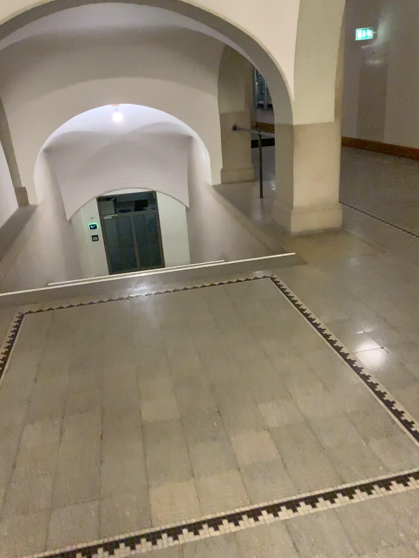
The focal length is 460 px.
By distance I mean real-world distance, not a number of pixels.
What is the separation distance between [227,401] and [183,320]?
3.38 ft

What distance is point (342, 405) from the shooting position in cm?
235

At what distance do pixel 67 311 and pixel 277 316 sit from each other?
1655mm

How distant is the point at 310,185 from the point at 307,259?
1083mm

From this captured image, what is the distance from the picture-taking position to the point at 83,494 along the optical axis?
1.95 metres

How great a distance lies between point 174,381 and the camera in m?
2.67

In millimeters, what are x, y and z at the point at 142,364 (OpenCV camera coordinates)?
(-413, 565, 2865)

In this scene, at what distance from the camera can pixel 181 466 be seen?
80.7 inches

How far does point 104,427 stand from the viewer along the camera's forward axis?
233 cm

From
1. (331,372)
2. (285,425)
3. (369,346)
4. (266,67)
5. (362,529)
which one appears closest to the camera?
(362,529)

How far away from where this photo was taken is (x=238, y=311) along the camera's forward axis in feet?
11.3

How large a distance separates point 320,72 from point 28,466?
4.23 meters

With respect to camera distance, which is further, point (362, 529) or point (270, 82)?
point (270, 82)

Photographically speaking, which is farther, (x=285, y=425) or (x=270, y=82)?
(x=270, y=82)

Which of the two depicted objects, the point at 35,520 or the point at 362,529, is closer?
the point at 362,529

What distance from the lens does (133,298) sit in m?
3.81

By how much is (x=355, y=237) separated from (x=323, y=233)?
1.17 feet

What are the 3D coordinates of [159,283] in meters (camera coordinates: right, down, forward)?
(-0.43, 0.09, 4.00)

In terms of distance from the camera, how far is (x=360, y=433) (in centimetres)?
216

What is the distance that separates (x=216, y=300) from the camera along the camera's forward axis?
3654 mm

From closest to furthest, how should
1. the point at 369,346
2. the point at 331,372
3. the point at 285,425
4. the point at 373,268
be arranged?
1. the point at 285,425
2. the point at 331,372
3. the point at 369,346
4. the point at 373,268

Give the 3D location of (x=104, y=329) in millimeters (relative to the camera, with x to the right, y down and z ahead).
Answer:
(-753, 408, 3354)

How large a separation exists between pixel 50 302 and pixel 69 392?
1379 millimetres
